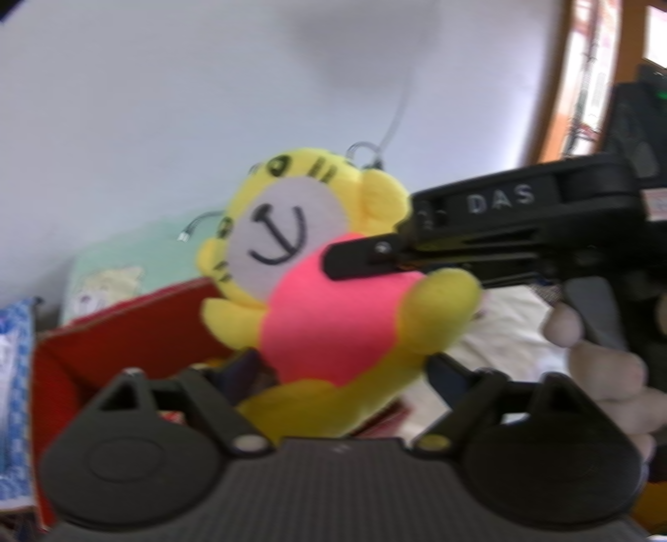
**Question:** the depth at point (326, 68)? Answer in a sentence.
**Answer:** That's 54.1 centimeters.

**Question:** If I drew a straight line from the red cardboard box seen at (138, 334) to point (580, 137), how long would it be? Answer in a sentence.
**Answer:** They're about 211.6 centimeters apart.

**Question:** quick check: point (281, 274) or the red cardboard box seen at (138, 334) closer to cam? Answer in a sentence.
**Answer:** Point (281, 274) is closer to the camera.

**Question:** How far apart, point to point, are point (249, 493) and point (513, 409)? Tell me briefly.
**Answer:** Close to 8.3 centimeters.

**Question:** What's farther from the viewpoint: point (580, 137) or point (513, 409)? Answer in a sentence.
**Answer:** I think point (580, 137).

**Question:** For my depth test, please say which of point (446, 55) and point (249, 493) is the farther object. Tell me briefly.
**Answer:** Farther: point (446, 55)

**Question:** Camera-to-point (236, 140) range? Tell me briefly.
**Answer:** 54.7 centimeters.

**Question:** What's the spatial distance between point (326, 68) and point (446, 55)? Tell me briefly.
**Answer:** Best guess: 37.6 centimeters.

